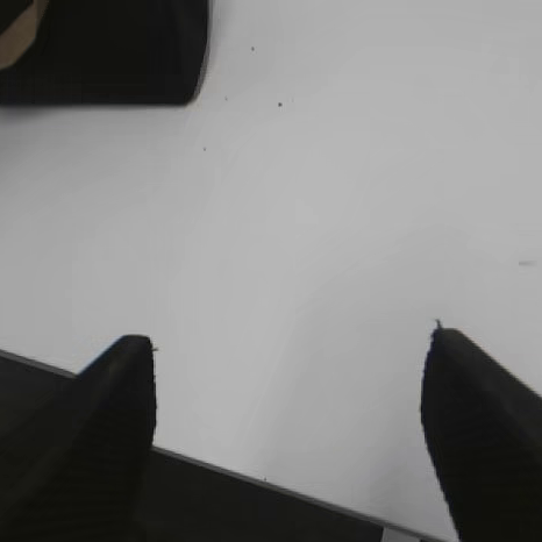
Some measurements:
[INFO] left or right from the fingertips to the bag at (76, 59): left
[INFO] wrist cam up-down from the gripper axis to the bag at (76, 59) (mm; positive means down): -34
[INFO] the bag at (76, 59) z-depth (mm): 389
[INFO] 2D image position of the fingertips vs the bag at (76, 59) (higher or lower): lower
